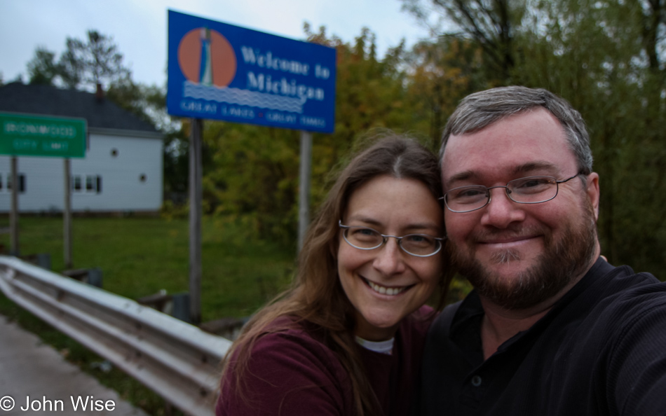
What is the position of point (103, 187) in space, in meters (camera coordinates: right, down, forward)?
(-16.15, -1.45, 32.16)

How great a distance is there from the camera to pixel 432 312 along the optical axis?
2365 millimetres

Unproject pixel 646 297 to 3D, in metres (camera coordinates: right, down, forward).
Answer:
(0.81, 0.23, 1.19)

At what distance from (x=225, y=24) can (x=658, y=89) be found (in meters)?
4.06

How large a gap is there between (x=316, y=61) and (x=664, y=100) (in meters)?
3.32

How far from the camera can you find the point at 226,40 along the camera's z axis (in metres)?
4.09

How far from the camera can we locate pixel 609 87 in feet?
13.5

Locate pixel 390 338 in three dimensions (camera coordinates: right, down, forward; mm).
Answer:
(245, 560, 1958)

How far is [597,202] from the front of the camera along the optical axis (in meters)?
1.68

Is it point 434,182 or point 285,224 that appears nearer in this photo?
point 434,182

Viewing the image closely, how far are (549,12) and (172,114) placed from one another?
352 centimetres

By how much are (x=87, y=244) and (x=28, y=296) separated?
1003cm

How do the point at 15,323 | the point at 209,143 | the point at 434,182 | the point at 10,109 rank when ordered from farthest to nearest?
the point at 10,109
the point at 209,143
the point at 15,323
the point at 434,182

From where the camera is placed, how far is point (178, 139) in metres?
49.7

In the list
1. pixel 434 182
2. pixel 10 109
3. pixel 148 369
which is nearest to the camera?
pixel 434 182

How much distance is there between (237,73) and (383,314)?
3.06 m

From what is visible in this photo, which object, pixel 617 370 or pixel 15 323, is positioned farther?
pixel 15 323

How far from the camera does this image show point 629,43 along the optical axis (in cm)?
417

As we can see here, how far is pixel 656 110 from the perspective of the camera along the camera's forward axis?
423 cm

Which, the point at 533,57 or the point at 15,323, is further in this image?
the point at 15,323

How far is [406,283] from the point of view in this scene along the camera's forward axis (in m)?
1.83

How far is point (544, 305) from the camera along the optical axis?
5.09ft

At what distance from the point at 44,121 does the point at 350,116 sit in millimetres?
6937
